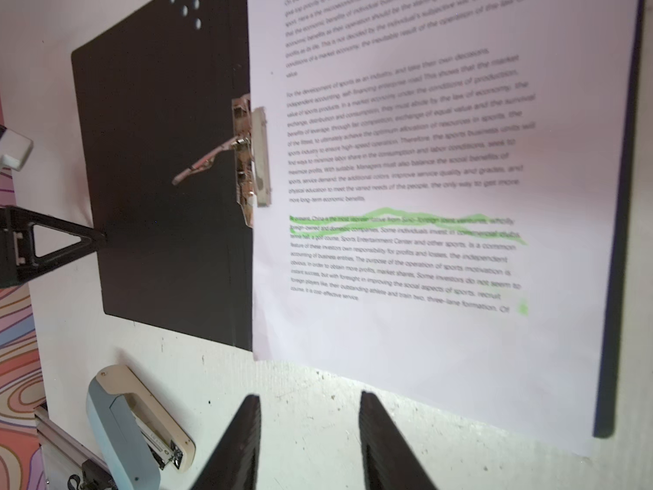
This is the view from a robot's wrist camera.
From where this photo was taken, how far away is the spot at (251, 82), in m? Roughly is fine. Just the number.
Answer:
0.23
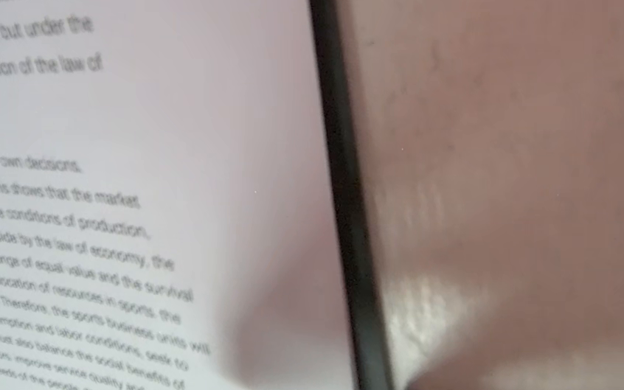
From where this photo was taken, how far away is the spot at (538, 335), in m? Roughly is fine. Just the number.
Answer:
0.08
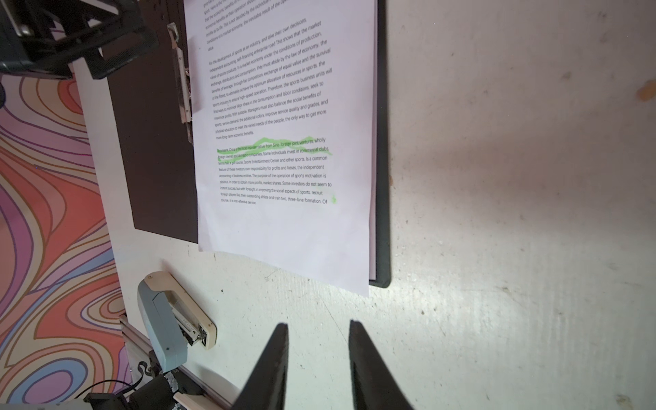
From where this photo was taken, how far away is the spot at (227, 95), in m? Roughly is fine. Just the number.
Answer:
0.24
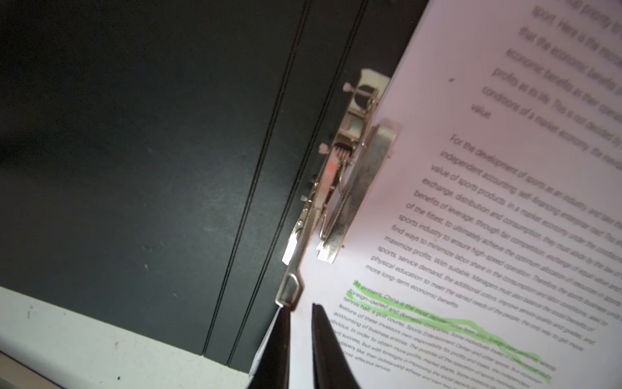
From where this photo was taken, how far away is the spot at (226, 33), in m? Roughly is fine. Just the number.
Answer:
0.09
